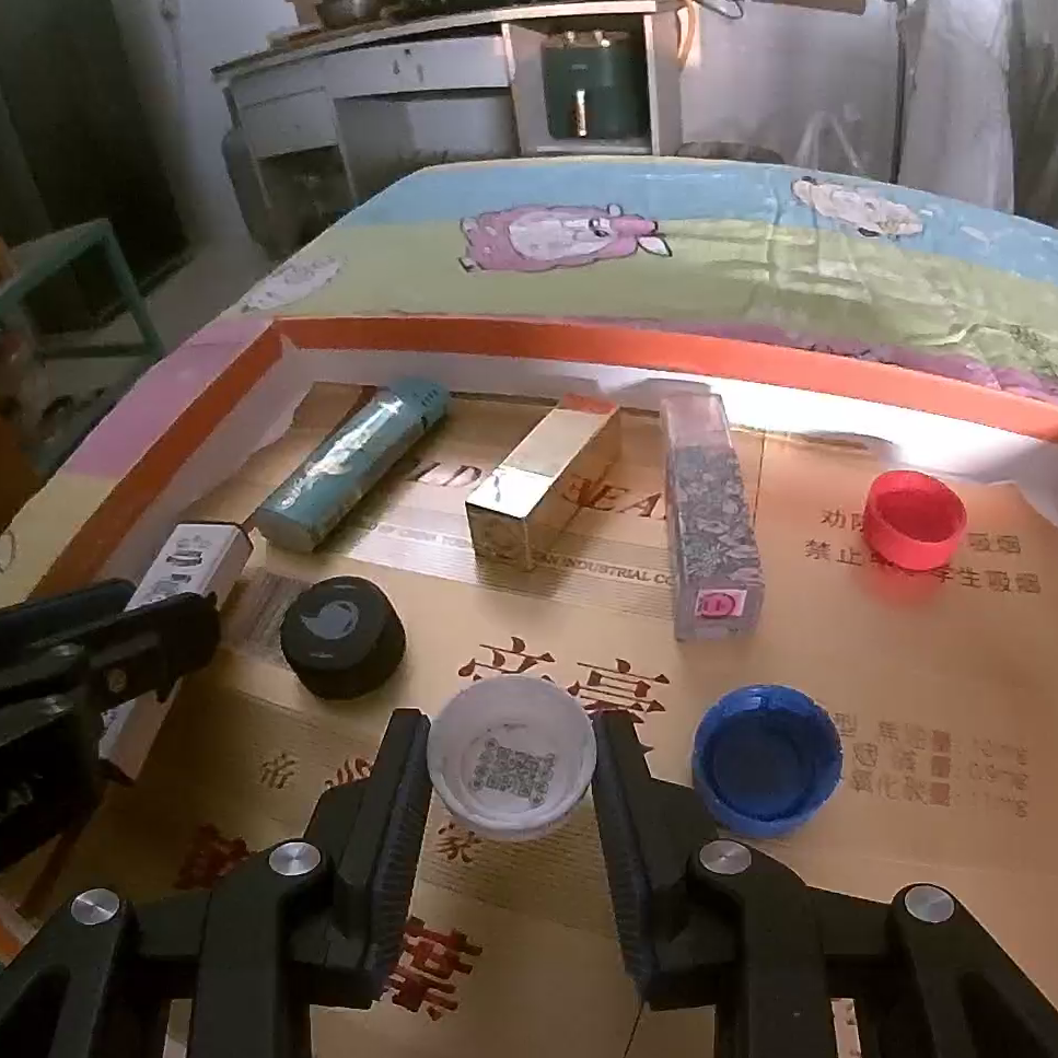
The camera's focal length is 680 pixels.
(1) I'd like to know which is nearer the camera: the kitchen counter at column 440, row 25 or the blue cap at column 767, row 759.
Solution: blue cap
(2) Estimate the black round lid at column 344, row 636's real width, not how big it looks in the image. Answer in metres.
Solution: 0.029
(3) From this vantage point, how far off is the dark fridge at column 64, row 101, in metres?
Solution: 1.592
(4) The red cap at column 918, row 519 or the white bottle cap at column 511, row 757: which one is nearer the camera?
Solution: white bottle cap
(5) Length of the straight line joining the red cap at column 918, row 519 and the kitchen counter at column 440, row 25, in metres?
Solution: 1.591
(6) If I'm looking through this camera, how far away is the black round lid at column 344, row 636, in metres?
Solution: 0.157
